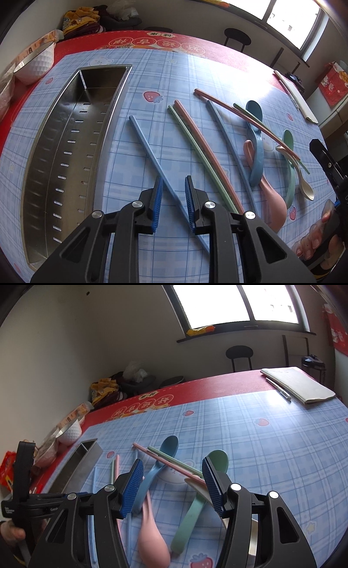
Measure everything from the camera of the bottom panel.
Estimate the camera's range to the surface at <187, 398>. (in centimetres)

41.2 cm

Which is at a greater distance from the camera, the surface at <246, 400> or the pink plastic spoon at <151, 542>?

the surface at <246, 400>

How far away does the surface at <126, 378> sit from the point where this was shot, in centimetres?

110.0 cm

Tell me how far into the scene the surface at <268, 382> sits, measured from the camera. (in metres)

0.324 m

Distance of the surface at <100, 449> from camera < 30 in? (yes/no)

yes

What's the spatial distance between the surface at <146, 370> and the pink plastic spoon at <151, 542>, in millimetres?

1362 mm

